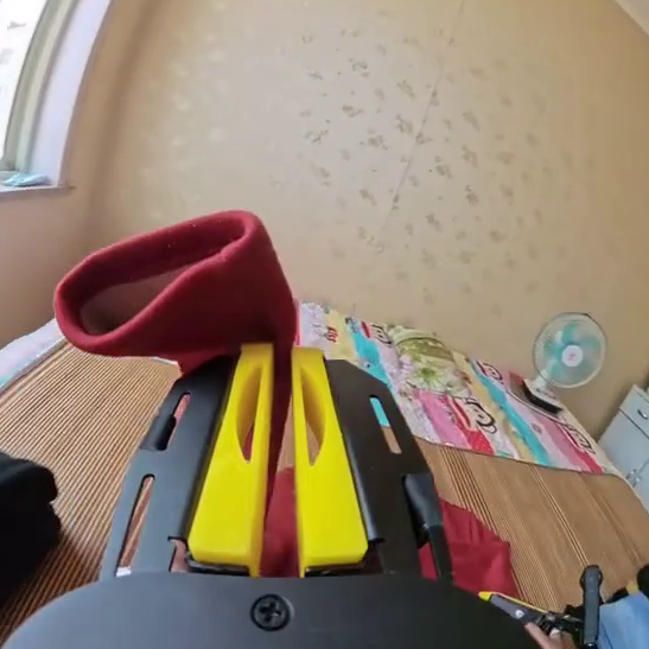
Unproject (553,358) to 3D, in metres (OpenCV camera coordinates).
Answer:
(1.259, 0.164, 1.602)

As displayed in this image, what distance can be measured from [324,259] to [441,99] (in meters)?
1.049

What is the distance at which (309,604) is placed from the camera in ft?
0.143

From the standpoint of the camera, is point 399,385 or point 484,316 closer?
point 399,385

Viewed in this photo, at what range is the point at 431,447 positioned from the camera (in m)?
0.962

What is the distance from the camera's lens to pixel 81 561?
12.42 inches

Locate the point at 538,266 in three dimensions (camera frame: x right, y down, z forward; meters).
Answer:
(1.234, -0.348, 1.720)

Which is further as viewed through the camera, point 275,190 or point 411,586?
point 275,190

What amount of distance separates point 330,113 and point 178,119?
0.763 m

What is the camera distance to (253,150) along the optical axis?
151.8 cm

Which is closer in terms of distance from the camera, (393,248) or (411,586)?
(411,586)

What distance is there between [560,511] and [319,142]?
1.799m

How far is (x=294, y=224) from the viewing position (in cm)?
165.4

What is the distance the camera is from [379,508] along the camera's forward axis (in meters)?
0.068

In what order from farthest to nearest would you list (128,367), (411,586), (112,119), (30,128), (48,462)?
(112,119), (30,128), (128,367), (48,462), (411,586)

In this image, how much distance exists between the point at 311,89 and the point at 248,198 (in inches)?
25.18

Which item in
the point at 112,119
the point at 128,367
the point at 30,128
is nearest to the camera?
the point at 128,367

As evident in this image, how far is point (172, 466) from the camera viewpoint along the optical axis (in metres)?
0.070

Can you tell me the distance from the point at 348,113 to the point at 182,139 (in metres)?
0.839

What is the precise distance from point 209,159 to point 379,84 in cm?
92.7

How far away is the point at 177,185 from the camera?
5.094 ft

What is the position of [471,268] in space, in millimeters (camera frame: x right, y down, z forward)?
(802, -308, 1733)

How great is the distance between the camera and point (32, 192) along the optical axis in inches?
38.64
